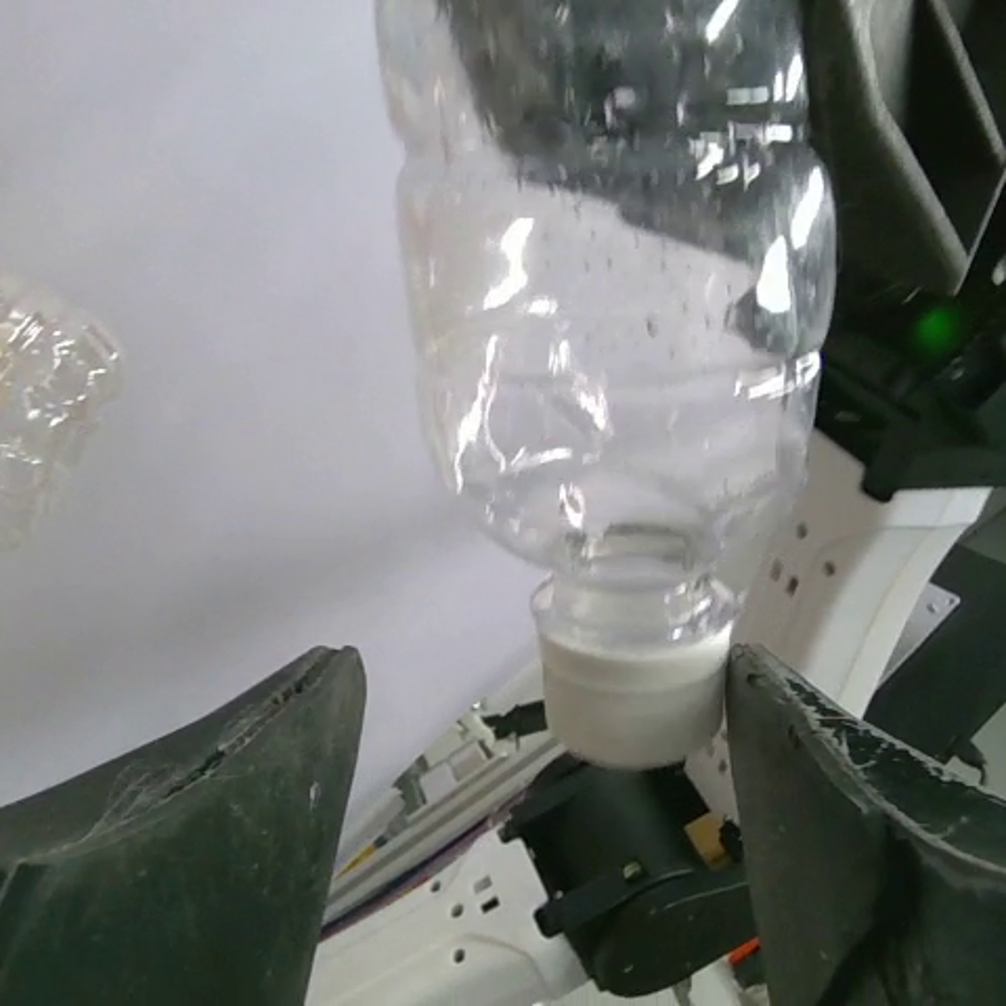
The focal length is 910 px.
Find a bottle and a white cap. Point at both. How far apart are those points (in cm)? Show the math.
Bottle: pixel (615, 200), depth ≈ 10.7 cm
White cap: pixel (631, 701), depth ≈ 12.9 cm
Gap across the image ≈ 6.4 cm
Depth gap = 12.9 - 10.7 = 2.2 cm
Total distance = √(gap across the image² + depth gap²) = √(6.4² + 2.2²) = 6.8 cm
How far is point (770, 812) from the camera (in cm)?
11.2
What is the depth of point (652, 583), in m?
0.123
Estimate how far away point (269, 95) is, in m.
0.501
